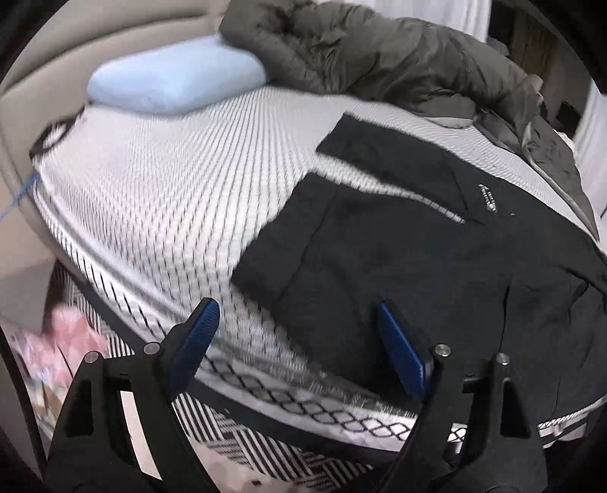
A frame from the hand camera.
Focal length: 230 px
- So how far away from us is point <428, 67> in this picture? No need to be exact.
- approximately 454 mm
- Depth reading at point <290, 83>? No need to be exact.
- approximately 516 mm
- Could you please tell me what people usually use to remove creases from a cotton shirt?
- An iron
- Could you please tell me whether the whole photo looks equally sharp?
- No, parts of it look soft or blurred, especially towards the left side.
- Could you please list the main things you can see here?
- A bed, black garment, grey duvet, light blue cushion or pillow, and gripper fingers
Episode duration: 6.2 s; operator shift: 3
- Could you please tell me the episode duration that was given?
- 6.2 s
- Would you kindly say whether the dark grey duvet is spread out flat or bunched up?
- Bunched up
